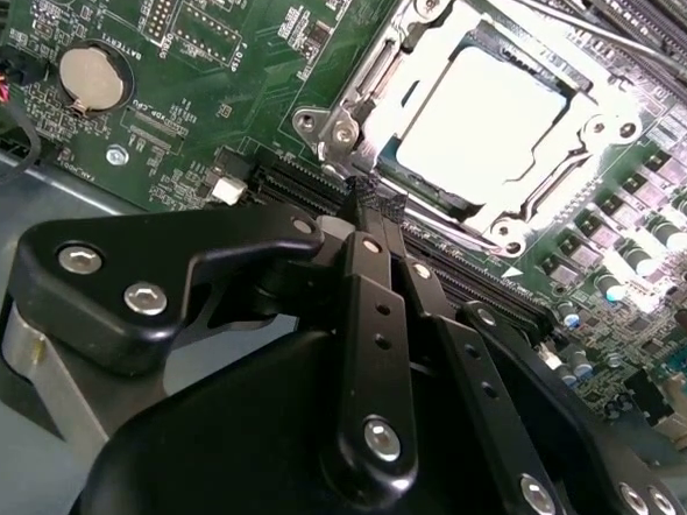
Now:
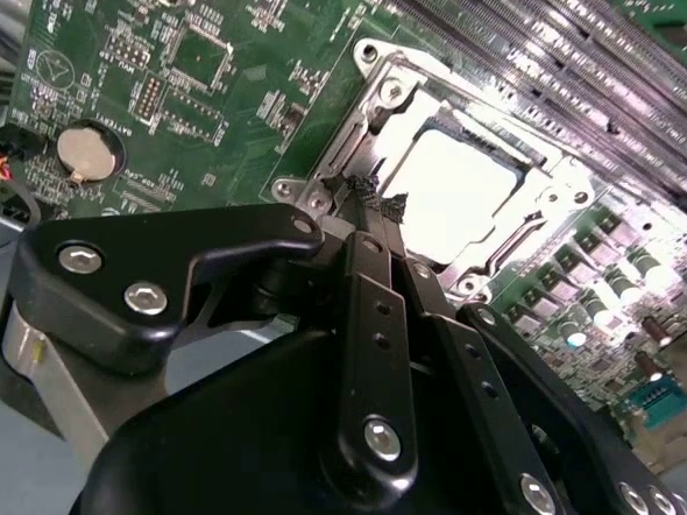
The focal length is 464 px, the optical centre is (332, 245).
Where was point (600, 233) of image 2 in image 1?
[646, 172]
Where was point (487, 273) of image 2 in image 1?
[523, 217]
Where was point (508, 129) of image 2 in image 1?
[552, 49]
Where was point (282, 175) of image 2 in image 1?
[304, 105]
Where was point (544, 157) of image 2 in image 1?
[590, 82]
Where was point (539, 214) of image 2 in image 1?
[582, 149]
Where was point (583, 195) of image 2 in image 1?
[631, 127]
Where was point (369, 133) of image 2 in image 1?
[401, 52]
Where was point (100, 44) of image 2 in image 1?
out of view
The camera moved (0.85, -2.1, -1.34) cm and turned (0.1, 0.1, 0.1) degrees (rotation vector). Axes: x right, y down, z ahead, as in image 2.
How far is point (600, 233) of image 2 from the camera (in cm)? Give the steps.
Match in image 1: (646, 172)
Lens distortion: small
With the camera's turn undone = (646, 172) rotated by (-0.1, -0.1, -0.1) degrees = (645, 172)
Parallax in y = 172 − 233 = -61 px
Pixels from centre = 172 − 245 = -73 px
Depth = (focal length × move down − pixels from centre × move ahead) / parallax = (464 × (-2.1) − (-73) × (-1.34)) / (-61) = (-974.4 − 97.82) / (-61) = -1072.22 / (-61) = 17.6 cm
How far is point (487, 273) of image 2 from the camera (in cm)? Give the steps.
Match in image 1: (523, 217)
Lens distortion: small
With the camera's turn undone = (523, 217) rotated by (-0.1, -0.1, -0.1) degrees = (522, 218)
Parallax in y = 218 − 273 = -55 px
Pixels from centre = 218 − 245 = -27 px
Depth = (focal length × move down − pixels from centre × move ahead) / parallax = (464 × (-2.1) − (-27) × (-1.34)) / (-55) = (-974.4 − 36.18) / (-55) = -1010.58 / (-55) = 18.4 cm
